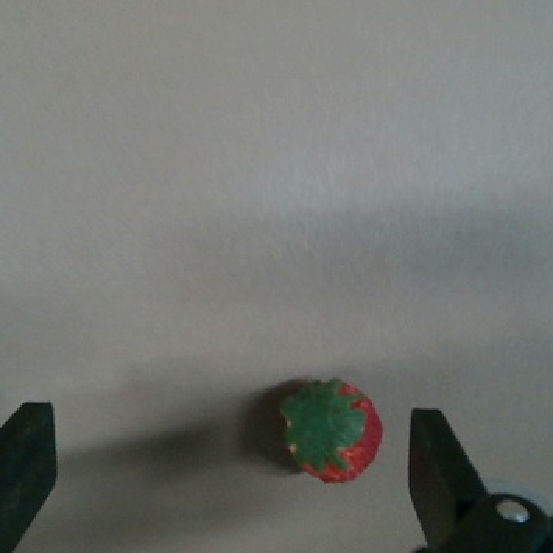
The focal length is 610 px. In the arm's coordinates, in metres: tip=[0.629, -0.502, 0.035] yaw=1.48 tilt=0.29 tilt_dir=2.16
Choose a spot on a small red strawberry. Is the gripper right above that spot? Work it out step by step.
Small red strawberry: at (334, 432)
Spot straight below the gripper: (215, 410)
Error right in the image ≈ 0.032 m
Error up in the image ≈ -0.003 m
Image right, in the arm's axes = (cos(yaw), sin(yaw)) = (cos(1.48), sin(1.48)) = (0.091, 0.996)
Image up, in the arm's axes = (-sin(yaw), cos(yaw)) = (-0.996, 0.091)
Move = error right × image right + error up × image up = 0.032 × (0.091, 0.996) + (-0.003) × (-0.996, 0.091) = (0.006, 0.032) m
New position = tip + move = (0.629, -0.502) + (0.006, 0.032) = (0.635, -0.470) m
Distance to move = √(0.006² + 0.032²) = 0.033 m
Lined up (within 0.02 m)? 0.033 ≥ 0.02, so no
